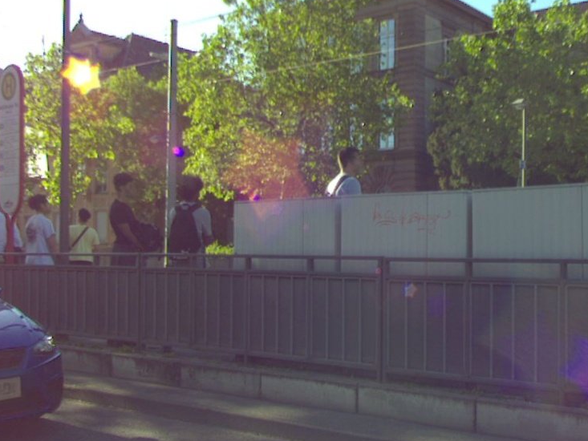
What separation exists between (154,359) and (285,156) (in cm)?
2811

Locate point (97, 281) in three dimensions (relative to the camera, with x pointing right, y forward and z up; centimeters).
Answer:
(-201, 834, -60)

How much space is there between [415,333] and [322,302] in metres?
0.85

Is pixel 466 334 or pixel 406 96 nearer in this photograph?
pixel 466 334

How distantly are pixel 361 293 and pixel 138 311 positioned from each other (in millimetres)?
2689

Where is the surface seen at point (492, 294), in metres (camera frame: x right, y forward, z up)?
(1.38, 5.48, -0.50)

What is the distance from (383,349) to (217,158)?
99.8 feet

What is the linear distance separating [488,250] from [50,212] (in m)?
6.48

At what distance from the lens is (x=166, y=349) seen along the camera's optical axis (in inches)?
308

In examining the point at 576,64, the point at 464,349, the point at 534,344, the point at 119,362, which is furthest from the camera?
the point at 576,64

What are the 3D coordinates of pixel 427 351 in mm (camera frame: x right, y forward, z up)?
(965, 5732, -922)

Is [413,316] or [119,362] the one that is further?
[119,362]

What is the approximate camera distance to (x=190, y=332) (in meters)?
7.46

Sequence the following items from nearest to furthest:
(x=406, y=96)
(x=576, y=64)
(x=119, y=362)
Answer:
(x=119, y=362) < (x=576, y=64) < (x=406, y=96)

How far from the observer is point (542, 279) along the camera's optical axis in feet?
17.1

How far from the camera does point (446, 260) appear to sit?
576 centimetres

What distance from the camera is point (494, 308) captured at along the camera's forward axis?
17.7 feet

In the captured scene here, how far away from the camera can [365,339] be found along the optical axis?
608 centimetres

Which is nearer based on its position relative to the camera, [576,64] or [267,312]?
[267,312]

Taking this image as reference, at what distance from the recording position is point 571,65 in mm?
29322

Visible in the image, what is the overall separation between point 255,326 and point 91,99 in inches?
915

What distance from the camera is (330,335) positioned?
6340 millimetres

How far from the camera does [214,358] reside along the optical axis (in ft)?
24.3
